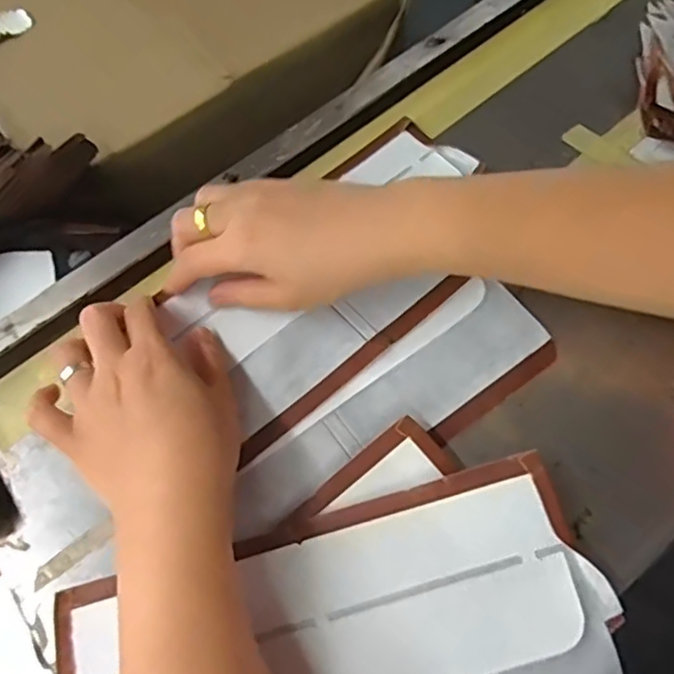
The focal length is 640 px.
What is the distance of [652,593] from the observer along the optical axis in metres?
0.398

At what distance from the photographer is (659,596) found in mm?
396

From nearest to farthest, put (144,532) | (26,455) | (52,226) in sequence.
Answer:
(144,532), (26,455), (52,226)

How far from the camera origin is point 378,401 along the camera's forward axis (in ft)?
1.093

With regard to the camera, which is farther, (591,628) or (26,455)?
(26,455)

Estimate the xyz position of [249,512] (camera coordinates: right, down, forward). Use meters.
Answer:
(-0.042, 0.083, 0.307)

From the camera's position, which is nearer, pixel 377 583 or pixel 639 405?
pixel 377 583

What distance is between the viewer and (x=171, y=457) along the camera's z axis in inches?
10.64

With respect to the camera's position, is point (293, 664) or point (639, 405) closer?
point (293, 664)

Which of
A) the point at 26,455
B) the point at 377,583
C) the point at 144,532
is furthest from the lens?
the point at 26,455

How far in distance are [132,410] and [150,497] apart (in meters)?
0.041

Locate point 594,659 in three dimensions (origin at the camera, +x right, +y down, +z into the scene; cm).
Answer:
(10.4, 13.0, 27.4)

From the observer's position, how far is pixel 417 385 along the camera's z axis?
33.6 cm

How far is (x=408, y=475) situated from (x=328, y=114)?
0.809 feet

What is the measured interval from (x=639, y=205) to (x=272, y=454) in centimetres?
20.5

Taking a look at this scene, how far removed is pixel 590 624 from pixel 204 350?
0.212 meters

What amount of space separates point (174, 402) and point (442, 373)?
140 millimetres

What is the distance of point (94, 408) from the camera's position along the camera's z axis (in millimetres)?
291

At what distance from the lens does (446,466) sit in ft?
1.009

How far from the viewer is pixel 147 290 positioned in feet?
1.194

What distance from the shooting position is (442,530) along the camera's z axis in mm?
296

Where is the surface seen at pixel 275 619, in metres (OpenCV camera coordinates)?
(-0.028, 0.123, 0.284)

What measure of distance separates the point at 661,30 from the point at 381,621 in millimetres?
368
